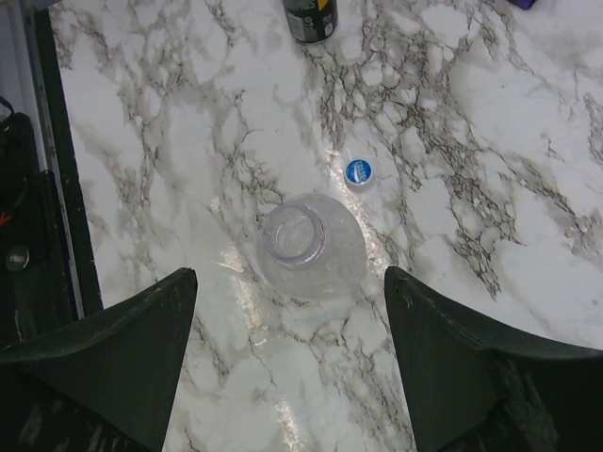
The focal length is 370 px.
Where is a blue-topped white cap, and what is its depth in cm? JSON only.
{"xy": [359, 169], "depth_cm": 36.3}
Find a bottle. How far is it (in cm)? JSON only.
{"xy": [311, 18], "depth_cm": 37.6}
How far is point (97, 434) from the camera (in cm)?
7.8
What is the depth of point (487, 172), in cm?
35.7
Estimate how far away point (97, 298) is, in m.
0.403
